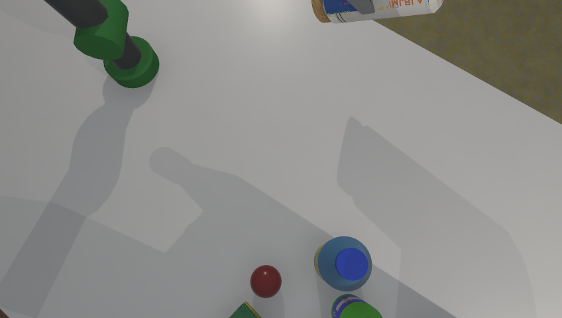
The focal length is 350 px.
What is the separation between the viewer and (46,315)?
1.623 feet

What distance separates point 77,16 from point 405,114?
48.0 centimetres

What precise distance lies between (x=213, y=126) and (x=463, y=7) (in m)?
1.187

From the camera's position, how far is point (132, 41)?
53.8 cm

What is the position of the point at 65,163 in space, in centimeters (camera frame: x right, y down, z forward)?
(-34.3, 0.8, 55.6)

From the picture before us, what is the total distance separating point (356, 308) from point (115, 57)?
0.465 m

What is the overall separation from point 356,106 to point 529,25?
1.119m

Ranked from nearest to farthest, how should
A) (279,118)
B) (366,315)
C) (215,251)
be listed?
1. (366,315)
2. (215,251)
3. (279,118)

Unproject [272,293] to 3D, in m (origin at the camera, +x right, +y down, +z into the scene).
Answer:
(-0.012, 0.175, 0.456)

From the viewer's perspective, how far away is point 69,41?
24.40 inches

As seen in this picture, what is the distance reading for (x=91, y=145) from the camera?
22.16 inches

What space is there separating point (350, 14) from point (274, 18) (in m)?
0.213

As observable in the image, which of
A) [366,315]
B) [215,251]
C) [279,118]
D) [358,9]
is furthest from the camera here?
[279,118]

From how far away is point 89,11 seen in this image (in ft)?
1.451

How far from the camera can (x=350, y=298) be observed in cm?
43.2

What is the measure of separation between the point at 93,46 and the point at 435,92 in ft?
1.688

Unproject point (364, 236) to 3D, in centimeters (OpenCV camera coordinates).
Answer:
(12.0, 11.2, 50.3)

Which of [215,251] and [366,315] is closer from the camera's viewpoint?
[366,315]

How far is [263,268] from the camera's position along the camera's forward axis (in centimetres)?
46.5

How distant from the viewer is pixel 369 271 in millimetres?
371

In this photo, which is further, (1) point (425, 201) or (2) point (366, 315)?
(1) point (425, 201)

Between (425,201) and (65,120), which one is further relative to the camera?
(65,120)

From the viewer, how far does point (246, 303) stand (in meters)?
0.477
